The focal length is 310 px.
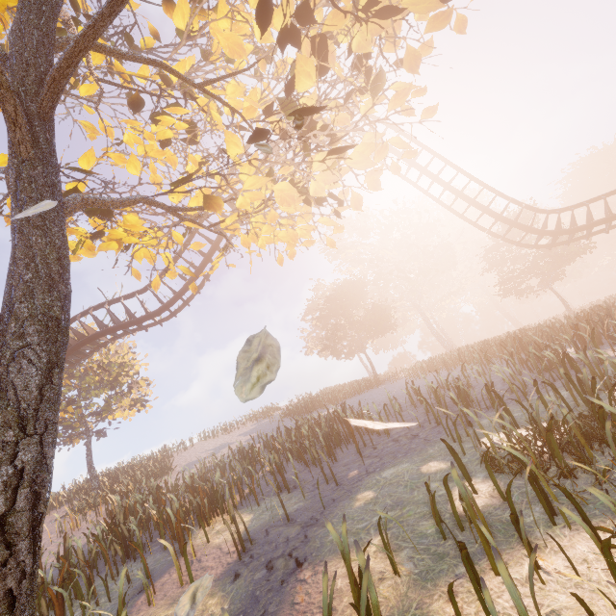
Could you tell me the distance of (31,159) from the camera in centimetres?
259

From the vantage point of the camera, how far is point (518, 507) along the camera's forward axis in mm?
4246

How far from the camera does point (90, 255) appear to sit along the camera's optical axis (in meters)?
6.85

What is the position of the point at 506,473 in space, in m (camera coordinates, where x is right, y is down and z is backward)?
(3.23, 2.68, -5.00)

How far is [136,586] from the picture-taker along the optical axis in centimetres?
650

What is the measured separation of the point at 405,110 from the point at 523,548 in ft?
21.2

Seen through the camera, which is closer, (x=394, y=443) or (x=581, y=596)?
(x=581, y=596)

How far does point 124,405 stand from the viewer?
21609 mm

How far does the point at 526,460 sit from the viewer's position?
12.4 ft

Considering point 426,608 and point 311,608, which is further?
point 311,608

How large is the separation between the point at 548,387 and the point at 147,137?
11.4 metres

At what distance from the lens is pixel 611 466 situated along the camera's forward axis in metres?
4.33

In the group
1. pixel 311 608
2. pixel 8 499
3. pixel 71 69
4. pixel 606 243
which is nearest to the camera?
pixel 8 499

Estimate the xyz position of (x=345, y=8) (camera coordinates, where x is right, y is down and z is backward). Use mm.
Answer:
(468, -3789, -3893)

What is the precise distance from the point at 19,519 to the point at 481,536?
4.12m

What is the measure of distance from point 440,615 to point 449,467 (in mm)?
3441

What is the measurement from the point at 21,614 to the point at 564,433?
24.7 feet

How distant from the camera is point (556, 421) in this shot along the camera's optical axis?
5676mm

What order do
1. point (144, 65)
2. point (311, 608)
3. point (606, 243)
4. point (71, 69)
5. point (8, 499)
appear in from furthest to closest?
1. point (606, 243)
2. point (144, 65)
3. point (311, 608)
4. point (71, 69)
5. point (8, 499)

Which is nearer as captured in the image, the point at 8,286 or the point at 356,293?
the point at 8,286

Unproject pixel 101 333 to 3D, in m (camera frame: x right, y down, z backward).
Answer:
(-10.59, 1.31, -15.80)

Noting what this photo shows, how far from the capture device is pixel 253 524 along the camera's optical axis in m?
7.31

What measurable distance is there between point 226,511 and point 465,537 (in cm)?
687
